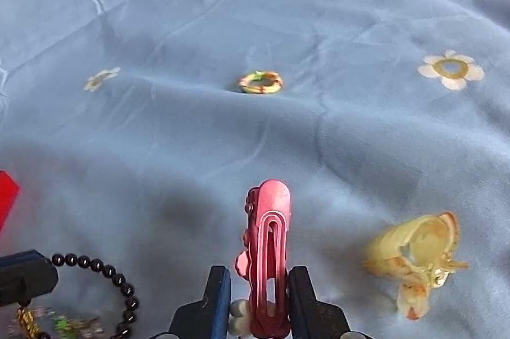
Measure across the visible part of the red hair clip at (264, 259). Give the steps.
Physical size ≈ 1.9 cm
Edge pixels: (235, 259), (286, 259)
Apparent size = 286 − 235 = 51 px
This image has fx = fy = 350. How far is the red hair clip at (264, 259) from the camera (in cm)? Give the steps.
Depth = focal length × physical size / apparent size = 350 × 1.9 / 51 = 13.0 cm
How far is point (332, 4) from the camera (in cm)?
28.8
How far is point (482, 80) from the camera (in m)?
0.183
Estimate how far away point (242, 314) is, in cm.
11.4
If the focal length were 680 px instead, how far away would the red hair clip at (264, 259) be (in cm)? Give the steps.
Depth = focal length × physical size / apparent size = 680 × 1.9 / 51 = 25.3 cm
